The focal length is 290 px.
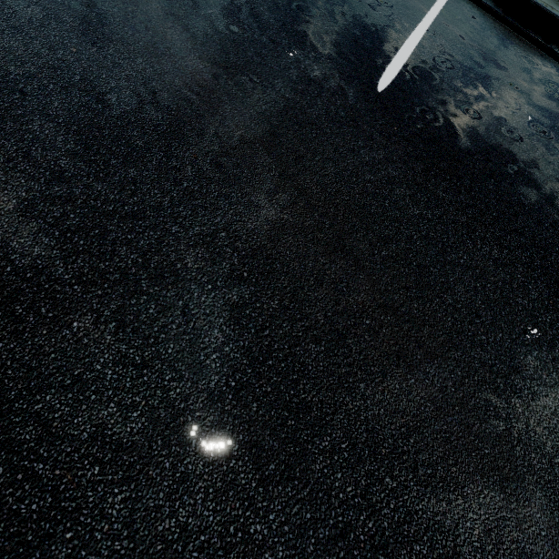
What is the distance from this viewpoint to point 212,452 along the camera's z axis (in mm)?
1018

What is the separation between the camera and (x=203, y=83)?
6.69 ft

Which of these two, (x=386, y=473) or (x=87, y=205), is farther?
(x=87, y=205)

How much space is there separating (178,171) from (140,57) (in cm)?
111

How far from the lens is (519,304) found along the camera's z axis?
1683 millimetres

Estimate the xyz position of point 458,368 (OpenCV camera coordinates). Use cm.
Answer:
(86, 43, 139)

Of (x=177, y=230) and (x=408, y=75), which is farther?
(x=408, y=75)

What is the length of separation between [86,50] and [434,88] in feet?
9.65

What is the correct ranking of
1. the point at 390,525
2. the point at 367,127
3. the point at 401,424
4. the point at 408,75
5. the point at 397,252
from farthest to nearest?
1. the point at 408,75
2. the point at 367,127
3. the point at 397,252
4. the point at 401,424
5. the point at 390,525

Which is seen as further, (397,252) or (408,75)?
(408,75)

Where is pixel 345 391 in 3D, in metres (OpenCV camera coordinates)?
(0.28, 0.47, 1.22)

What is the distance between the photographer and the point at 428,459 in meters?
1.16

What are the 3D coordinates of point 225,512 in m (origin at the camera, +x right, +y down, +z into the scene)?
(-0.18, 0.76, 0.95)

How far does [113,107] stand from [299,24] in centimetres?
221

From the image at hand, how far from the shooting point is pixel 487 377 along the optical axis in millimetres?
1403

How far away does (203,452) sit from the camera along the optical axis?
1012 mm

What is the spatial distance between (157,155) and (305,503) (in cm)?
177

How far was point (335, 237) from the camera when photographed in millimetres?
1622

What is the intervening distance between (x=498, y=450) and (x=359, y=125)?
2166 mm

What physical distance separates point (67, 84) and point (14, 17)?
78 cm

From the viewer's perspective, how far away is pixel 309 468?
3.47 feet

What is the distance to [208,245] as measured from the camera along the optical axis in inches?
55.8

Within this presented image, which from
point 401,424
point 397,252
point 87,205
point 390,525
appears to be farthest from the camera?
point 397,252
